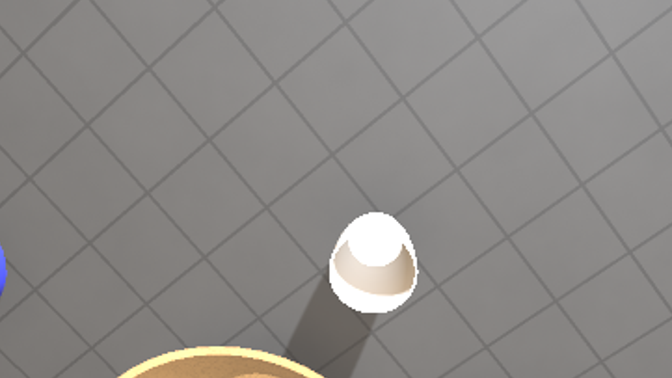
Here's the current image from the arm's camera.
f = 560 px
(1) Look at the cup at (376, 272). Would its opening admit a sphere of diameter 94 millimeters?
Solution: No
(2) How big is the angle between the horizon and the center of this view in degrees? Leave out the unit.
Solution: 78
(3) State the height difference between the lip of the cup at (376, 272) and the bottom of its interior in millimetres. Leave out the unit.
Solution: 60
